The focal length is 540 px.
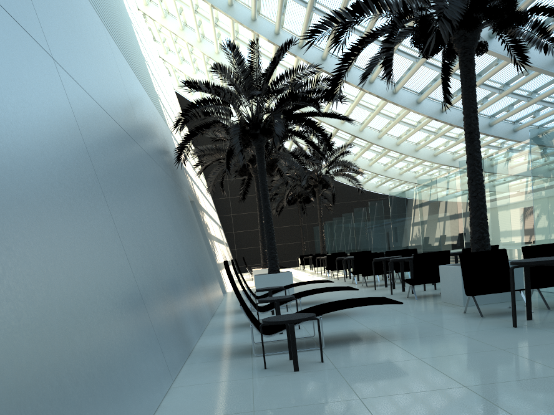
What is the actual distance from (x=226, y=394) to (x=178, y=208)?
26.3ft

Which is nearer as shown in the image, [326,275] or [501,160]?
[501,160]

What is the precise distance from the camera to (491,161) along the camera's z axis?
1137cm

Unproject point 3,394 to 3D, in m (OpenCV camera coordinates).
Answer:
(-1.12, 0.75, 2.10)

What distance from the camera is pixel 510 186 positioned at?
10606 mm

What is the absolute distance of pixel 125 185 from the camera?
6.71 meters

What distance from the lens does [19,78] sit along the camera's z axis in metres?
4.11

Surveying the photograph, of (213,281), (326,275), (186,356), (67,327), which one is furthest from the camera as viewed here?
(326,275)

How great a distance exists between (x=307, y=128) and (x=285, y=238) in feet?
78.0

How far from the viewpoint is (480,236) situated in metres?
9.16

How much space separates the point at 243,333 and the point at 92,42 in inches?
188

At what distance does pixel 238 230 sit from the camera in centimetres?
3937

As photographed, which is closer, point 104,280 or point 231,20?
point 104,280

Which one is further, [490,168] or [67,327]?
[490,168]

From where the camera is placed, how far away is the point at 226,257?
28073mm

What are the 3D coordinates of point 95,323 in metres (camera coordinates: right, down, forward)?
(-1.23, 0.77, 3.60)

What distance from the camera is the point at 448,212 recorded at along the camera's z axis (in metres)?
13.8

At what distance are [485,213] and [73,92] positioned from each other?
6602 millimetres

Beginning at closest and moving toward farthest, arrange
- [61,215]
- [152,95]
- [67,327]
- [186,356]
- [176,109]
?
[67,327]
[61,215]
[186,356]
[152,95]
[176,109]

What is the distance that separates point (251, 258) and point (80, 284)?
3575 centimetres

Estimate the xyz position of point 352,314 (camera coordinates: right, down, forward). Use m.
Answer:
(1.29, 1.80, 9.14)

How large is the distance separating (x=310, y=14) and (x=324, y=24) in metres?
9.75

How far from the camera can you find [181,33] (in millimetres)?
27377
